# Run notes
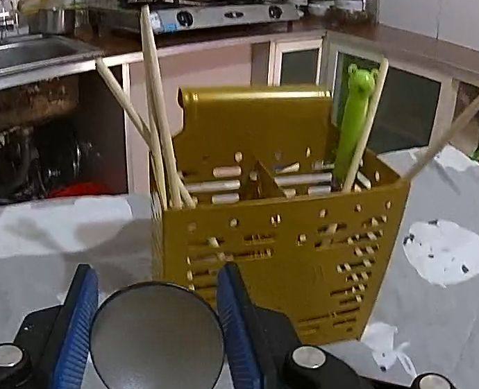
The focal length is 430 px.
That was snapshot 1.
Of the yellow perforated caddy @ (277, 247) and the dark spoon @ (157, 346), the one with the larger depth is the yellow perforated caddy.
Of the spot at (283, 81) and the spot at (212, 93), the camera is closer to the spot at (212, 93).
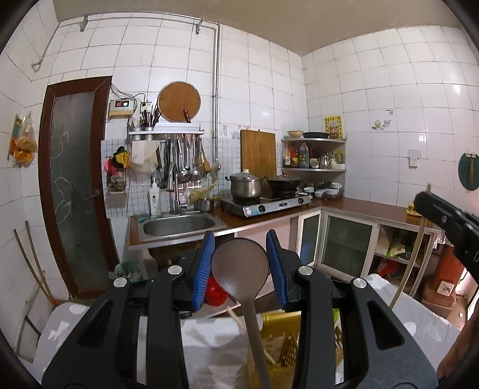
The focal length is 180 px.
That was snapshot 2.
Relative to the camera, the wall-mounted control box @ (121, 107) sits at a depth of 1.08 metres.
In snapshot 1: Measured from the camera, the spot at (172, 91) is 1.27 metres away.
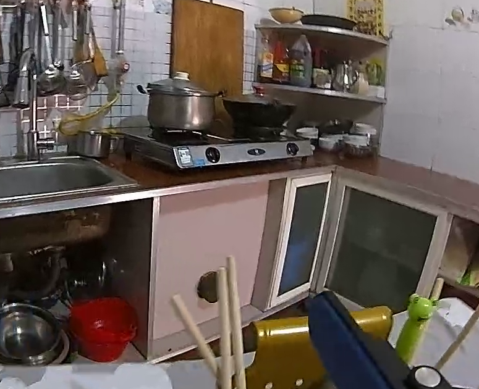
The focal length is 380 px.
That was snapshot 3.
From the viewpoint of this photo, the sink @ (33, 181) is 0.99 metres away.
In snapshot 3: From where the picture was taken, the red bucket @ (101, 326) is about 1.17 metres away.
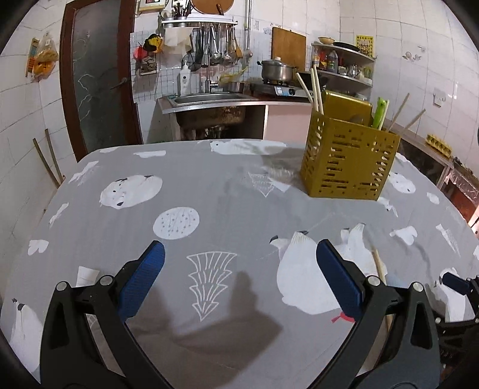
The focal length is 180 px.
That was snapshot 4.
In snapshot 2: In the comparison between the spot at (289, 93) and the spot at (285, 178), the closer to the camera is the spot at (285, 178).
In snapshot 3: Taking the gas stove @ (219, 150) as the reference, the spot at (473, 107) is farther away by 0.39 metres.
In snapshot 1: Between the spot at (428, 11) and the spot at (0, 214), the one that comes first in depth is the spot at (0, 214).
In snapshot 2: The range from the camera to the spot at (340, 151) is 1.85 metres.
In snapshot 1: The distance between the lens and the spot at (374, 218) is 0.25 metres.
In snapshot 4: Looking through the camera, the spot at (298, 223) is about 0.24 metres away.
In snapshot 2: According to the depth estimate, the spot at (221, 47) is 1.46 metres from the camera.
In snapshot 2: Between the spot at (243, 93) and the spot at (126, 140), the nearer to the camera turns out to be the spot at (126, 140).
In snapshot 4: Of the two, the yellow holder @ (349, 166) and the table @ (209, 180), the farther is the table.
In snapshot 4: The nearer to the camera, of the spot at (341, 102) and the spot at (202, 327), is the spot at (202, 327).
